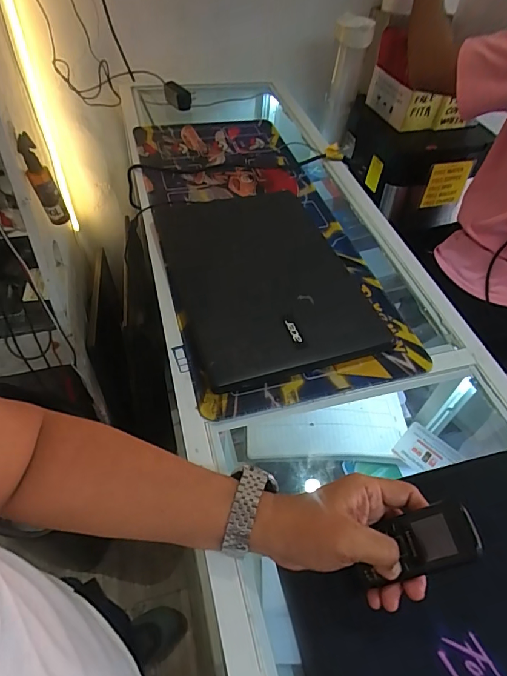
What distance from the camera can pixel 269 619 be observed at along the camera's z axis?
1.731 ft

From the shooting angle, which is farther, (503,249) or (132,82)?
(132,82)

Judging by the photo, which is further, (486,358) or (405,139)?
(405,139)

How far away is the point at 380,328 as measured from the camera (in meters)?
0.555

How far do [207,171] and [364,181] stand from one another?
0.513 m

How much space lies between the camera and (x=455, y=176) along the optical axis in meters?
1.068

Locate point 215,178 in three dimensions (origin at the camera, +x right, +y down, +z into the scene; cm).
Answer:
(-6.8, -28.7, 75.9)

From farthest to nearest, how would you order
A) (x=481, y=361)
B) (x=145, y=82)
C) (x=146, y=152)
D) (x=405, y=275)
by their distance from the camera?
(x=145, y=82) → (x=146, y=152) → (x=405, y=275) → (x=481, y=361)

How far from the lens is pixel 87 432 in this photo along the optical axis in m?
0.387

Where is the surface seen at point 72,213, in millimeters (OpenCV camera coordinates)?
(-508, -350, 1186)

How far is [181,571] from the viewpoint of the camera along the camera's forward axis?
4.242 feet

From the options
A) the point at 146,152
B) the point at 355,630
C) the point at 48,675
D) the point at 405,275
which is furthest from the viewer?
the point at 146,152

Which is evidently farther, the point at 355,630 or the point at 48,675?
the point at 355,630

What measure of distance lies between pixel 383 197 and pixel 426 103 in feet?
0.749

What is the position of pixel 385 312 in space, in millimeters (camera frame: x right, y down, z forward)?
(184, -36, 596)

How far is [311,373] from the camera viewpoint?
51.7cm

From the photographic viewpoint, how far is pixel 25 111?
860 millimetres

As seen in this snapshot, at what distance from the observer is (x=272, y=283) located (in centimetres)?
61.0

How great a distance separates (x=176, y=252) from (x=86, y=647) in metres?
0.480

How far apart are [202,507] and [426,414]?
452 millimetres

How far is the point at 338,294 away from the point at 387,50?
81.9cm

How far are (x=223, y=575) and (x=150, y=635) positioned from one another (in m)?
0.992

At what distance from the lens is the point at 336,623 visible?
0.362m
